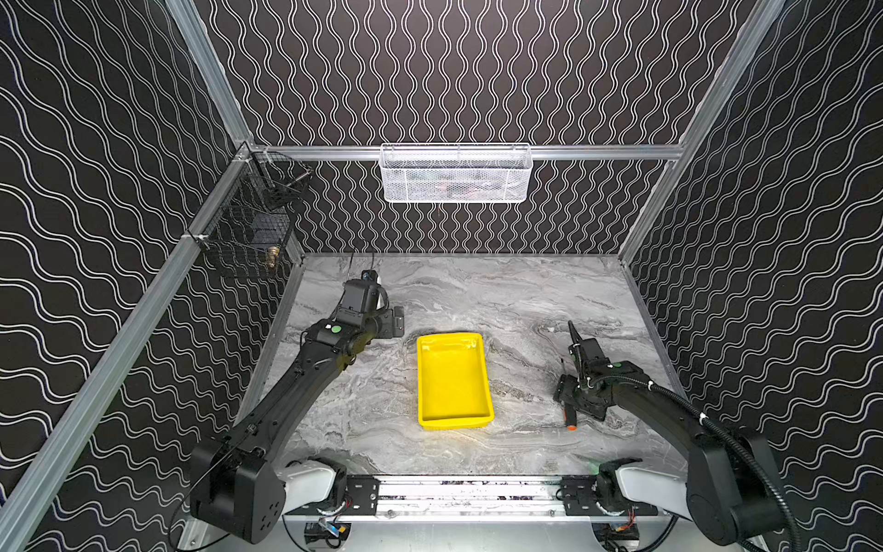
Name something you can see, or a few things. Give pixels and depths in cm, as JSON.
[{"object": "aluminium linear base rail", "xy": [399, 498], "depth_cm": 76.9}, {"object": "aluminium corner frame post", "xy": [656, 204], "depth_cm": 106.7}]
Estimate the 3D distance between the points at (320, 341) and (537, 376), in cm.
62.2
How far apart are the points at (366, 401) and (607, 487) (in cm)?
57.8
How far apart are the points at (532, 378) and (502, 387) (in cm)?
8.7
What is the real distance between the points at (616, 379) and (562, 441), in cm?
30.6
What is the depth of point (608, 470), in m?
0.676
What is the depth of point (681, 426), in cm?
48.5
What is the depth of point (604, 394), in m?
0.643
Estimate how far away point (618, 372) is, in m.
0.632
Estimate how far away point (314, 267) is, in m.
1.199
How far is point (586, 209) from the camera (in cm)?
112.5
